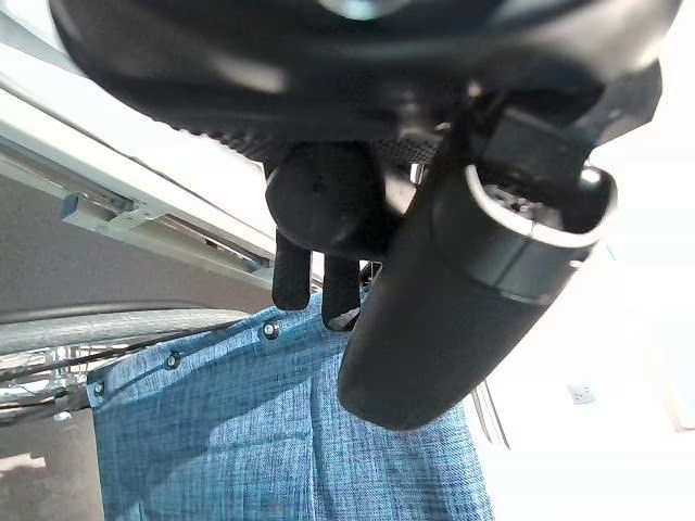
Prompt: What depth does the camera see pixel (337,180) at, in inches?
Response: 2.9

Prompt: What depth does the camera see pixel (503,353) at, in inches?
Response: 2.5

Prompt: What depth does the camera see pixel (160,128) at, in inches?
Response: 10.3

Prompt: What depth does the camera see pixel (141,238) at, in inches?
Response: 11.6

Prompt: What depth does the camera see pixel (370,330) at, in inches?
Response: 2.8

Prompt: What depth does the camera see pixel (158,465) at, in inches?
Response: 10.4

